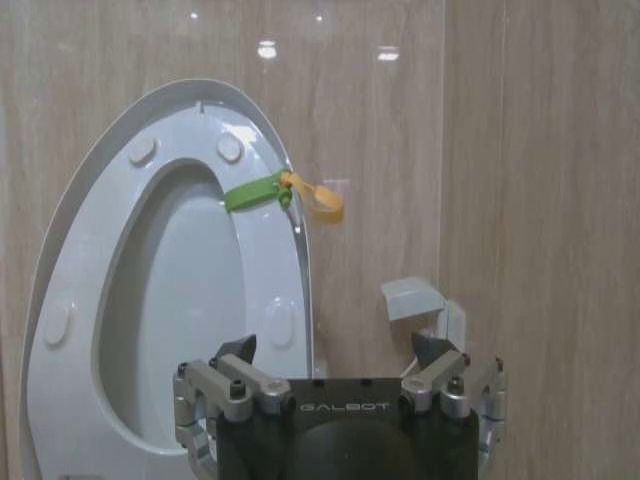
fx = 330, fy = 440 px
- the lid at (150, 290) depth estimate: 49.0 centimeters
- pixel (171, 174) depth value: 48.1 centimeters
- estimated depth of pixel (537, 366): 42.6 centimeters
